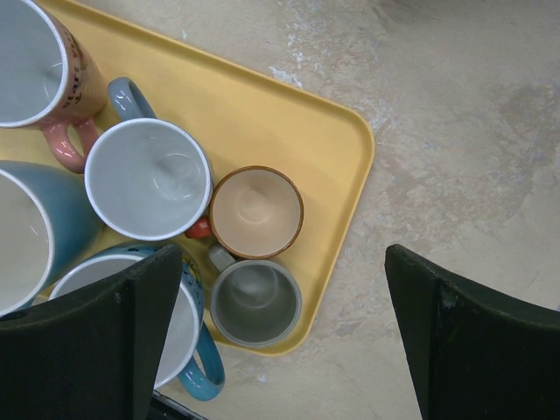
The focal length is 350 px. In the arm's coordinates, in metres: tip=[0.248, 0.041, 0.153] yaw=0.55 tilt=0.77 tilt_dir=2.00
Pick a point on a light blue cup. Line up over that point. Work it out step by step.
Light blue cup: at (189, 336)
Where the gripper would land: (264, 211)
Error right in the picture ~ -0.049 m
Error up in the picture ~ -0.060 m
Picture right, in the arm's axes = (cos(yaw), sin(yaw)) = (cos(0.55), sin(0.55)) = (0.853, 0.523)
Picture up, in the arm's axes = (-sin(yaw), cos(yaw)) = (-0.523, 0.853)
Move = error right * picture right + error up * picture up = -0.049 * (0.853, 0.523) + (-0.060) * (-0.523, 0.853) = (-0.010, -0.077) m
Goal = tip + move = (0.248, 0.041) + (-0.010, -0.077) = (0.238, -0.036) m
Length of the move = sqrt((-0.010)**2 + (-0.077)**2) = 0.078 m
Lined up already (within 0.02 m)? 0.078 >= 0.02, so no
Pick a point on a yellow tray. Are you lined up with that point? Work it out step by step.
Yellow tray: at (248, 118)
Where the gripper would land: (264, 211)
Error right in the picture ~ -0.012 m
Error up in the picture ~ 0.076 m
Picture right, in the arm's axes = (cos(yaw), sin(yaw)) = (cos(0.55), sin(0.55)) = (0.853, 0.523)
Picture up, in the arm's axes = (-sin(yaw), cos(yaw)) = (-0.523, 0.853)
Move = error right * picture right + error up * picture up = -0.012 * (0.853, 0.523) + 0.076 * (-0.523, 0.853) = (-0.050, 0.059) m
Goal = tip + move = (0.248, 0.041) + (-0.050, 0.059) = (0.198, 0.100) m
Length of the move = sqrt((-0.050)**2 + 0.059**2) = 0.077 m
Lined up (within 0.02 m)? 0.077 >= 0.02, so no
